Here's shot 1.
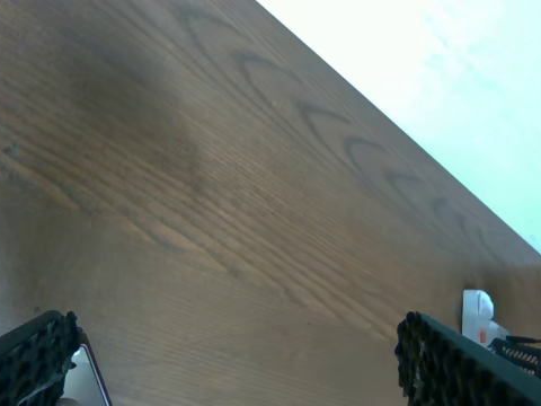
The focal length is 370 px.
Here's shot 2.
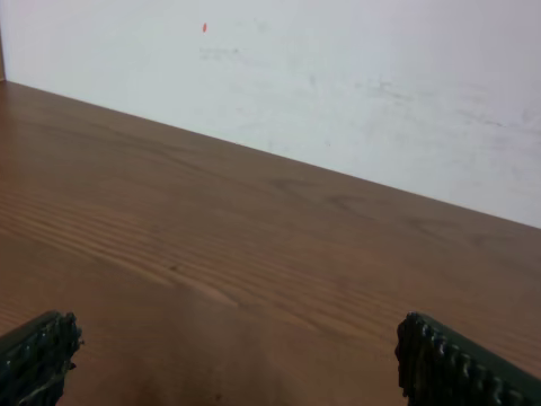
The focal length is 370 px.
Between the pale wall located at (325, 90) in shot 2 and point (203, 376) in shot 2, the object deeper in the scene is the pale wall located at (325, 90) in shot 2.
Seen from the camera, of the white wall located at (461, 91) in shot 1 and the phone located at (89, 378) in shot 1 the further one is the white wall.
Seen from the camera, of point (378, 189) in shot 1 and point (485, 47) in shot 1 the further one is point (378, 189) in shot 1.
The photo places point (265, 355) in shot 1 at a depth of 16 inches.
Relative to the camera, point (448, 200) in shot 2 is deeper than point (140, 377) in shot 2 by 15 inches.
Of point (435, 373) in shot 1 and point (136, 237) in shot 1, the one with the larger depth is point (136, 237) in shot 1.
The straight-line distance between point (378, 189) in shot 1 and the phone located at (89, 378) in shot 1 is 18 inches.
